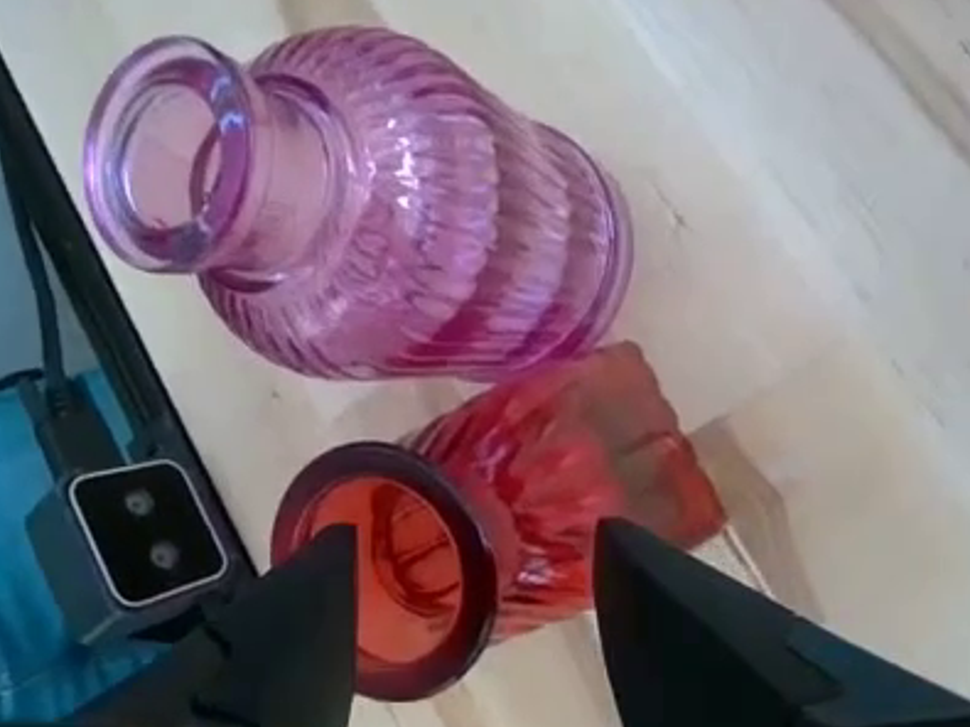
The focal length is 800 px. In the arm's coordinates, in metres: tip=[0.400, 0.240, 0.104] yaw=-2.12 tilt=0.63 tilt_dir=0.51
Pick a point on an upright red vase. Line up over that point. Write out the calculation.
Upright red vase: at (548, 507)
Going straight down, the gripper lands at: (485, 555)
Error right in the image ~ -0.003 m
Error up in the image ~ 0.002 m
Image right, in the arm's axes = (cos(yaw), sin(yaw)) = (cos(-2.12), sin(-2.12)) = (-0.522, -0.853)
Image up, in the arm's axes = (-sin(yaw), cos(yaw)) = (0.853, -0.522)
Move = error right * image right + error up * image up = -0.003 * (-0.522, -0.853) + 0.002 * (0.853, -0.522) = (0.003, 0.002) m
Target = tip + move = (0.400, 0.240) + (0.003, 0.002) = (0.403, 0.242) m
Distance to move = sqrt(0.003**2 + 0.002**2) = 0.004 m
Lined up before the move (within 0.02 m)? 0.004 < 0.02, so yes
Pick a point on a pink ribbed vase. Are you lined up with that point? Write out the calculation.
Pink ribbed vase: at (364, 197)
Going straight down, the gripper lands at: (485, 555)
Error right in the image ~ -0.021 m
Error up in the image ~ 0.051 m
Image right, in the arm's axes = (cos(yaw), sin(yaw)) = (cos(-2.12), sin(-2.12)) = (-0.522, -0.853)
Image up, in the arm's axes = (-sin(yaw), cos(yaw)) = (0.853, -0.522)
Move = error right * image right + error up * image up = -0.021 * (-0.522, -0.853) + 0.051 * (0.853, -0.522) = (0.054, -0.009) m
Target = tip + move = (0.400, 0.240) + (0.054, -0.009) = (0.454, 0.231) m
Distance to move = sqrt(0.054**2 + (-0.009)**2) = 0.055 m
Lined up (within 0.02 m)? 0.055 >= 0.02, so no
